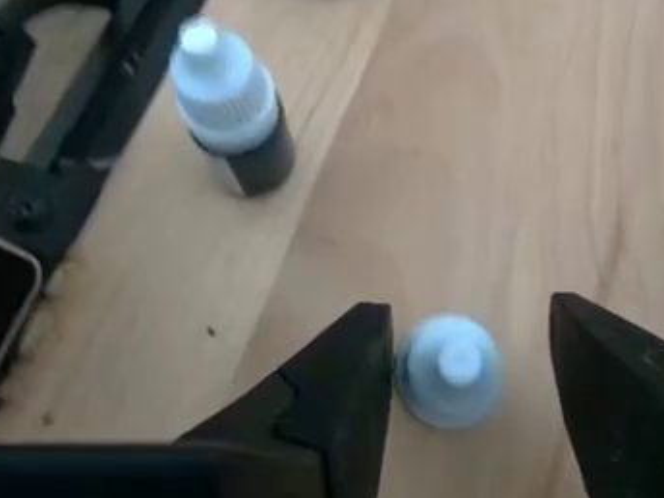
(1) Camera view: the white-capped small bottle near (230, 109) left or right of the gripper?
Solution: left
